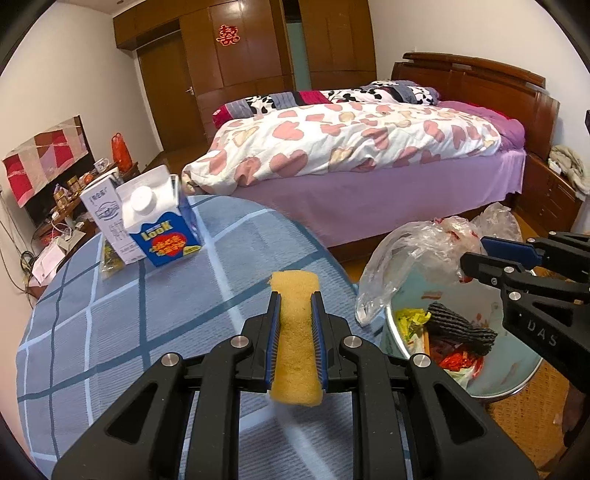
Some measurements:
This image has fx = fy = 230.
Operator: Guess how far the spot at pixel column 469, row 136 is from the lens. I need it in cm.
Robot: 71.7
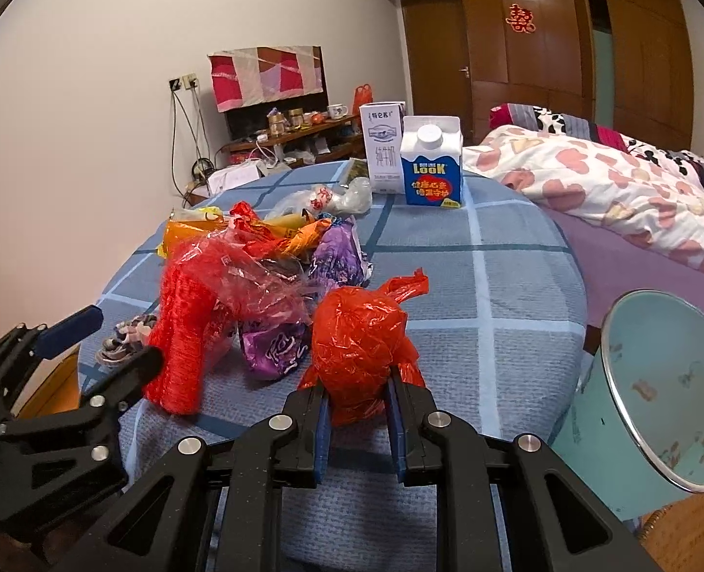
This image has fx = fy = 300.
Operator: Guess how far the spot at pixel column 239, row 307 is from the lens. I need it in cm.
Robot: 17.1
